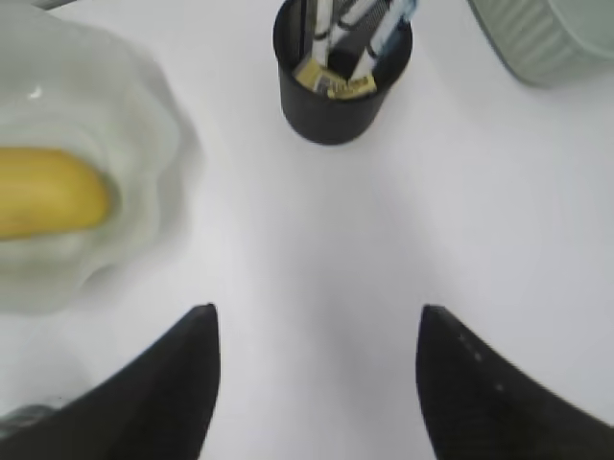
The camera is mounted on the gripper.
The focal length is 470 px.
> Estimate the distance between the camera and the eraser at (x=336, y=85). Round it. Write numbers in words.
eleven inches
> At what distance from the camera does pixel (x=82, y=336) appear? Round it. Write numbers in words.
thirteen inches
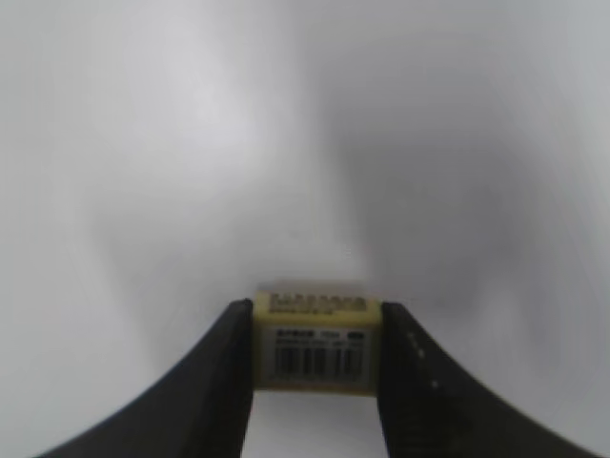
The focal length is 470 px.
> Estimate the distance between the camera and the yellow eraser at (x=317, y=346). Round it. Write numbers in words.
four inches
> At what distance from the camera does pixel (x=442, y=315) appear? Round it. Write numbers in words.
five inches
